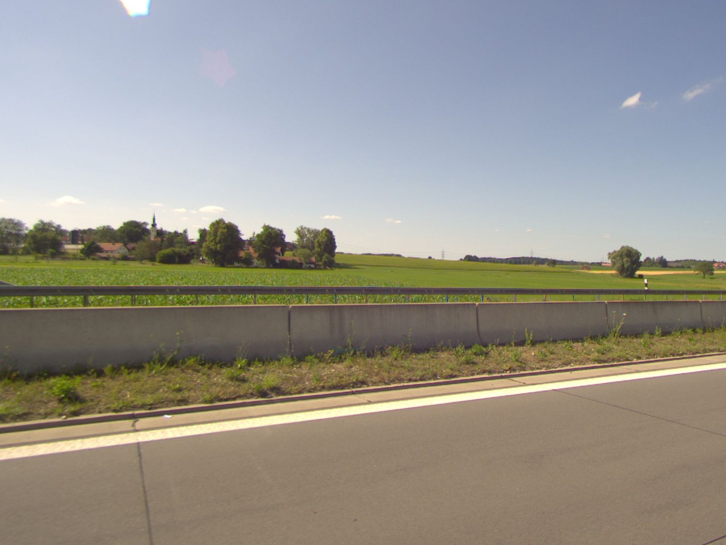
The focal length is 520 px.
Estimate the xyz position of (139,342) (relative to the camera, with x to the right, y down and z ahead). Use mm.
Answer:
(-2879, 870, 7090)

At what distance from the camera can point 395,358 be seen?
25.6 feet

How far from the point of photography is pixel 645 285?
1130 inches

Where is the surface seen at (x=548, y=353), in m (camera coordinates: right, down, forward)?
(3.21, 1.35, 8.72)

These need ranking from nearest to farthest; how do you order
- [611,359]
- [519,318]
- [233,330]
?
[233,330] → [611,359] → [519,318]

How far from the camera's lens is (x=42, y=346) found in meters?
6.63

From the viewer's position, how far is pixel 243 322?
301 inches

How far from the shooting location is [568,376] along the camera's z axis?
7352mm

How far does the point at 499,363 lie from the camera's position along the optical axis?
800 cm

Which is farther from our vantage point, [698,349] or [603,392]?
[698,349]

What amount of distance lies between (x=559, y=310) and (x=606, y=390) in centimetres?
398

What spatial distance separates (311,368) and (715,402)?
5.07 m

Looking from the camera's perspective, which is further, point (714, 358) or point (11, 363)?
point (714, 358)

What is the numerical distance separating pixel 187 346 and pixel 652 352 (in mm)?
8242

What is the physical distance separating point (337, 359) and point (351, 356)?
25 centimetres

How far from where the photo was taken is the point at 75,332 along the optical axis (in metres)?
6.79

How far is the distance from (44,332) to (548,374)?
22.1 feet

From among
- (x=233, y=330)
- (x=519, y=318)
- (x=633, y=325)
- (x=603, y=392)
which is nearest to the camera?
(x=603, y=392)

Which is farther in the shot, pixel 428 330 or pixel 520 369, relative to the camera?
pixel 428 330

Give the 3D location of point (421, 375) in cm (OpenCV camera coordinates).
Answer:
(84, 140, 731)

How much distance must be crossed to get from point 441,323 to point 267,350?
3.10 metres

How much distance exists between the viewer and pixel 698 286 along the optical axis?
102 ft

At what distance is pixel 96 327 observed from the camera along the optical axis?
272 inches
